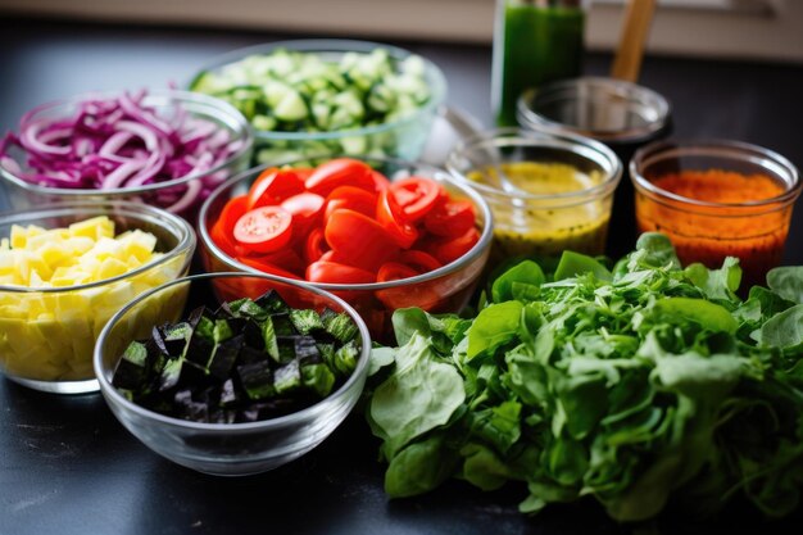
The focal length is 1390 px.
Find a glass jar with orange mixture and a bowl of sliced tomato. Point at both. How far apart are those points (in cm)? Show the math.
Glass jar with orange mixture: at (717, 202), depth ≈ 79.2 cm
Bowl of sliced tomato: at (353, 234), depth ≈ 72.0 cm
Difference across the image ≈ 20.6 cm
Depth difference = 79.2 - 72.0 = 7.2 cm
Total distance = √(difference across the image² + depth difference²) = √(20.6² + 7.2²) = 21.8 cm
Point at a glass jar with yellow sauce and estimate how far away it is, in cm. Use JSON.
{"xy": [540, 190], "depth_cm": 83.5}
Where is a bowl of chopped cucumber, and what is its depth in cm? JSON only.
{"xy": [232, 368], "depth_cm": 64.9}
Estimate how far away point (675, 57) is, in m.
1.145
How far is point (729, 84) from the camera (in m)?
1.092
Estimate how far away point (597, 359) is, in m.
0.627
